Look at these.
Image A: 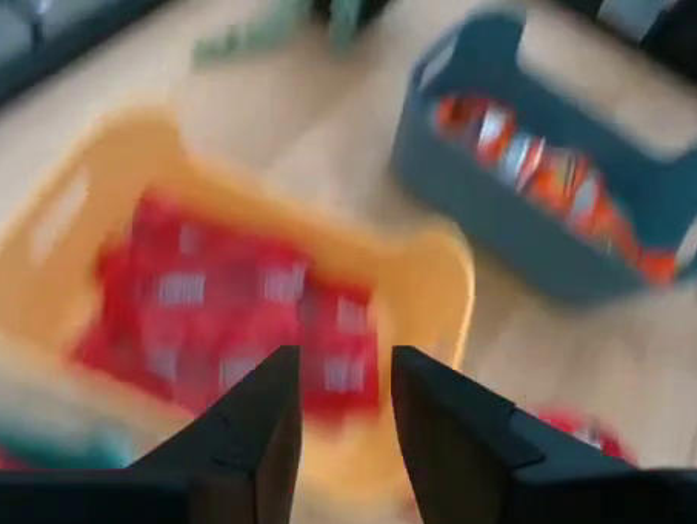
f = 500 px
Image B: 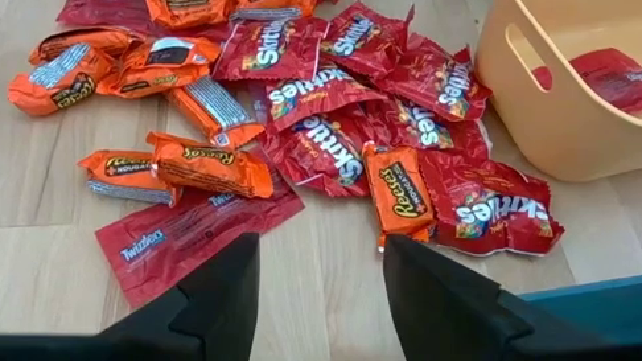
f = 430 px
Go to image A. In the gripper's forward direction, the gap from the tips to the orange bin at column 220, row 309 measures 16.0 cm.
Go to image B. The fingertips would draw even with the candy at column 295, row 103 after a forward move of 17.0 cm.
